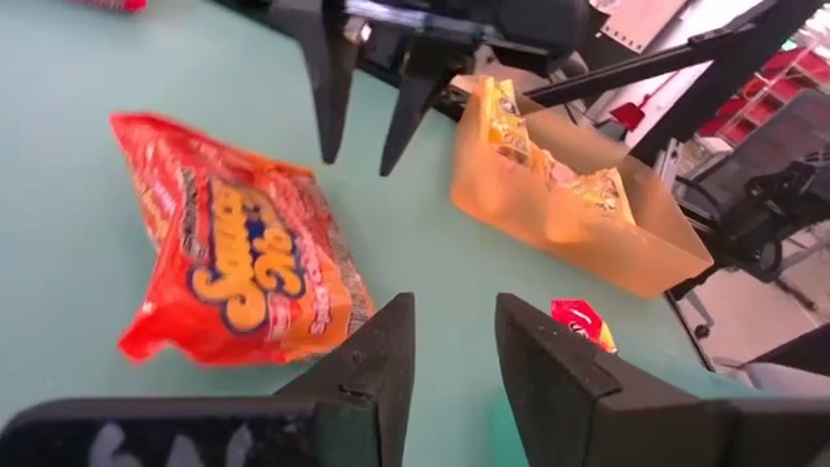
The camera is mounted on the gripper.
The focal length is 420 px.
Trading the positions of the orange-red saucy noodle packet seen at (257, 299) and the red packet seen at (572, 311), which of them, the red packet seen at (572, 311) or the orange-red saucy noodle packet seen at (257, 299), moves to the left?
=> the red packet
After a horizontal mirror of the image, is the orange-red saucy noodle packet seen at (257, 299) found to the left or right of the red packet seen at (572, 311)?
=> right
